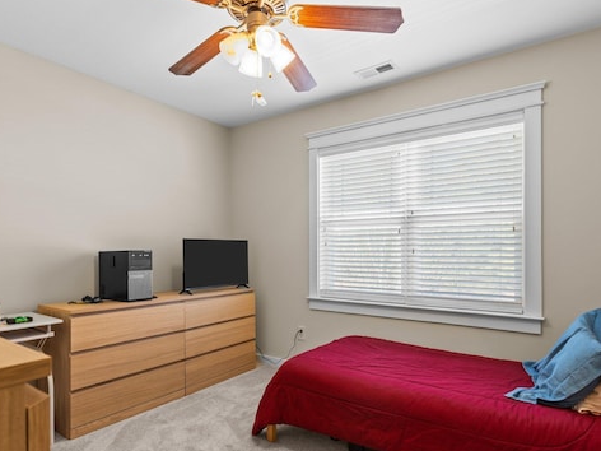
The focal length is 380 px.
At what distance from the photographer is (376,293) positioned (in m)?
3.32

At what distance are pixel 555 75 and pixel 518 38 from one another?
0.35 m

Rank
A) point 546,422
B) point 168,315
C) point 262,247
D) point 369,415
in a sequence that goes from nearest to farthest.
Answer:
1. point 546,422
2. point 369,415
3. point 168,315
4. point 262,247

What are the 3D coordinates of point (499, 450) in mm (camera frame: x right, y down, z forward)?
(900, 1015, 1642)

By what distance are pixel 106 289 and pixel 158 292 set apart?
0.58 metres

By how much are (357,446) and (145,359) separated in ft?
5.52

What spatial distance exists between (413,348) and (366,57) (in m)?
2.18

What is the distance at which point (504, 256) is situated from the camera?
2.70 meters

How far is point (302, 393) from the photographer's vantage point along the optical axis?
2.25 meters

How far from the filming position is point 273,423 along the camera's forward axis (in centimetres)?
230

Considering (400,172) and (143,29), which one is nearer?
(143,29)

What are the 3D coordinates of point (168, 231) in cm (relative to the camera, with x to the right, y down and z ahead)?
(-128, 6, 373)

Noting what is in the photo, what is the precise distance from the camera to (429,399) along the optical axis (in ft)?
6.19

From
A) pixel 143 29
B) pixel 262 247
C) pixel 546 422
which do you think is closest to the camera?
pixel 546 422

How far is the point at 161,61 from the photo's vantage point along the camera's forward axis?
2.91 m

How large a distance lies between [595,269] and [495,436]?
141 cm

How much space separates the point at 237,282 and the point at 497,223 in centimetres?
240

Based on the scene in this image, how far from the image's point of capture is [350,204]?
3520 millimetres

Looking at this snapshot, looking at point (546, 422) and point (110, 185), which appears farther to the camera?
point (110, 185)

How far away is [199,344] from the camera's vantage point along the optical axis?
3.26 m

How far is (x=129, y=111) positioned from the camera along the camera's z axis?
344 cm

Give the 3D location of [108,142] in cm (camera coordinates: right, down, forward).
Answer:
(-162, -70, 329)

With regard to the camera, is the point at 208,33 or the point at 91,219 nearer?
the point at 208,33
